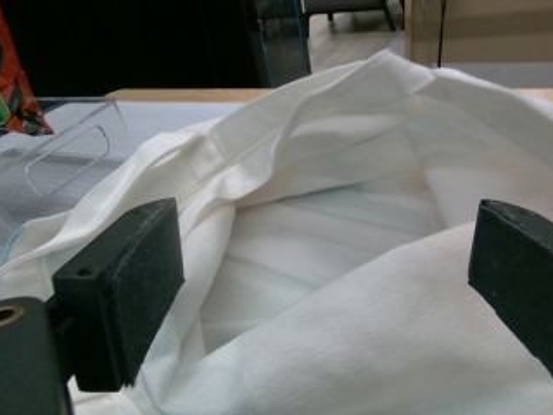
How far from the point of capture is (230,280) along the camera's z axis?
0.876 ft

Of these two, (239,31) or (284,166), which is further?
(239,31)

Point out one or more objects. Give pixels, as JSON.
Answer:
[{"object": "white cloth", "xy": [355, 260]}, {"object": "clear bin", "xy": [33, 163]}]

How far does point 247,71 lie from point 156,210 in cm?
161.6

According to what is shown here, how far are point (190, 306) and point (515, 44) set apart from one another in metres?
1.539

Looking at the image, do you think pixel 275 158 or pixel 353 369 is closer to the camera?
pixel 353 369

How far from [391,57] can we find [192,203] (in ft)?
0.512

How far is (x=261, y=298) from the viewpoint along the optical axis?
249 mm

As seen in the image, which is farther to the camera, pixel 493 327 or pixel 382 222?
pixel 382 222

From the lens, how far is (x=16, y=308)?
2.51 inches

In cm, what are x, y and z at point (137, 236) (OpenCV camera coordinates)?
(-2.8, 0.6, 8.0)

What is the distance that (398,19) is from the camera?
10.152 feet

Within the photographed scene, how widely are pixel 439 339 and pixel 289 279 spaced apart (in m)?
0.132

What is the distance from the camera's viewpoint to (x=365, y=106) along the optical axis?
185mm

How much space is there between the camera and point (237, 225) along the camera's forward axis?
12.20 inches

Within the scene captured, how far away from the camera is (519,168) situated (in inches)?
7.69

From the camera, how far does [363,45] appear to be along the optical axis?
281.2cm

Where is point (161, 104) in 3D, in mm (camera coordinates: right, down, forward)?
(-176, -159, 594)
